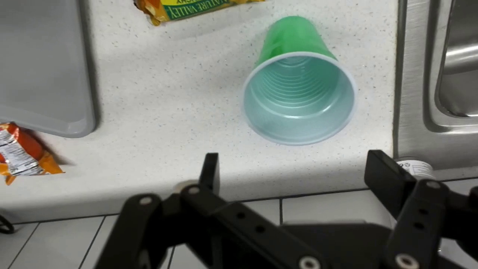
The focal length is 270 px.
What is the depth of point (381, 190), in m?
0.143
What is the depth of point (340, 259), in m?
0.078
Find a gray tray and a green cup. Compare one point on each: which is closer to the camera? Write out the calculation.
Gray tray: pixel (45, 90), depth ≈ 38.5 cm
Green cup: pixel (299, 104), depth ≈ 27.4 cm
Compare the depths: 27.4 < 38.5
Closer: green cup
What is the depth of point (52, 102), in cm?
40.0
